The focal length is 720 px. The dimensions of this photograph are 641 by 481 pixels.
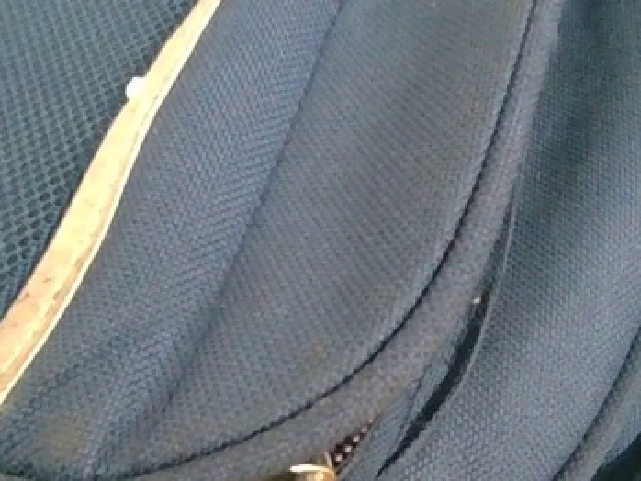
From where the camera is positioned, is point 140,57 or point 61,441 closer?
point 61,441

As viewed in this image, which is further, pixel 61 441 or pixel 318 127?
pixel 318 127

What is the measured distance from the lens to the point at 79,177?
91 mm

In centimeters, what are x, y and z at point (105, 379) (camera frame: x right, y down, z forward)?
(-2.3, 1.5, 7.7)

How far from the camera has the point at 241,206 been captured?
93 mm

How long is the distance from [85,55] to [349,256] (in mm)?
47

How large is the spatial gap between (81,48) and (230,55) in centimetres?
2.1

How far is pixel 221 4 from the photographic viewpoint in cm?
10.5

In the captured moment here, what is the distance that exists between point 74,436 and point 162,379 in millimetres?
11

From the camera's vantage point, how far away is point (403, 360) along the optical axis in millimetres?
82

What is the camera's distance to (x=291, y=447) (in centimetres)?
7.5

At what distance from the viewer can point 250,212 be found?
0.308 feet

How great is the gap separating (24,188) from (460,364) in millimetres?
66

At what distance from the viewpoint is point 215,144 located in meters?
0.094

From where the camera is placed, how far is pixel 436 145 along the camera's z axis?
9.8 cm

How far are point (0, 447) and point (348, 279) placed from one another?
0.043 metres

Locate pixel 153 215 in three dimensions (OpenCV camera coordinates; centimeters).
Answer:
(-2.1, -0.3, 8.8)

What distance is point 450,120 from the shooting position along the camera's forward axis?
0.327 ft

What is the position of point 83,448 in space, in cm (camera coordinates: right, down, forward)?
(-2.4, 2.1, 7.2)
